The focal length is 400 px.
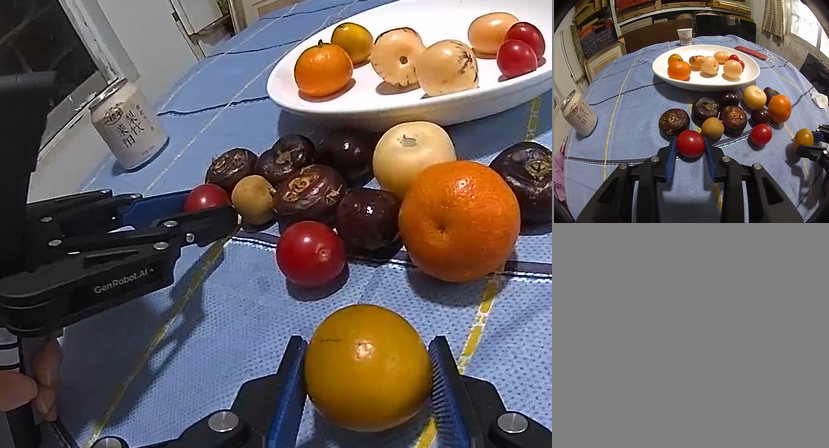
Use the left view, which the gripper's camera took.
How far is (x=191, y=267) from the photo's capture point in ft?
0.80

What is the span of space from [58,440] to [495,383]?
24.2cm

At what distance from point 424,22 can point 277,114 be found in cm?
17.4

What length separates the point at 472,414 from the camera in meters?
0.07

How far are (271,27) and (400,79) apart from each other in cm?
47.4

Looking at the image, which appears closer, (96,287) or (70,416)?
(96,287)

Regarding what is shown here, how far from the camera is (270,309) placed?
0.19m

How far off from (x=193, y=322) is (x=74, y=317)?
72 millimetres

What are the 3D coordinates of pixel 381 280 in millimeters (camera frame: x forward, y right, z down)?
(168, 46, 25)

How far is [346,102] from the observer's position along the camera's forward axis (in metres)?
0.28

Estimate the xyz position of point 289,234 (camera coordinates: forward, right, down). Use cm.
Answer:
(17.7, 0.6, 0.4)

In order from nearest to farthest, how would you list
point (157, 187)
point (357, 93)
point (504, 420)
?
1. point (504, 420)
2. point (357, 93)
3. point (157, 187)

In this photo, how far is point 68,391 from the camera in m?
0.22

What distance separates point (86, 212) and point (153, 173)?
17.5cm

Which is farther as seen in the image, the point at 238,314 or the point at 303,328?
the point at 238,314

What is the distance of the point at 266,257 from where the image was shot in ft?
0.71

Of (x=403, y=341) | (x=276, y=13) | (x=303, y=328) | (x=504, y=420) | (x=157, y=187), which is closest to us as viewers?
(x=504, y=420)

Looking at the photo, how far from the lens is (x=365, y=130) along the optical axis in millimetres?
219

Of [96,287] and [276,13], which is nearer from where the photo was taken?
[96,287]

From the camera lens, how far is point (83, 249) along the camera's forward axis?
17.5 cm

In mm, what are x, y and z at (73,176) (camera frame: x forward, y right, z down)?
(1278, -726, -174)

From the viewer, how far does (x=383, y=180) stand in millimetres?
183

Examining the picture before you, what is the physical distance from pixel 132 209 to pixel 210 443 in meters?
0.18
